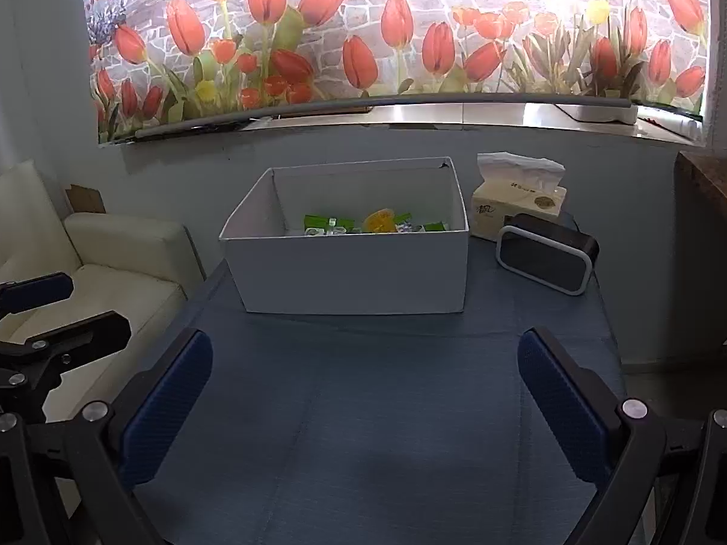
the white box at (282, 271) width: 11.0 inches
farther object (the white box at (282, 271) | the tissue pack at (519, 184)): The tissue pack
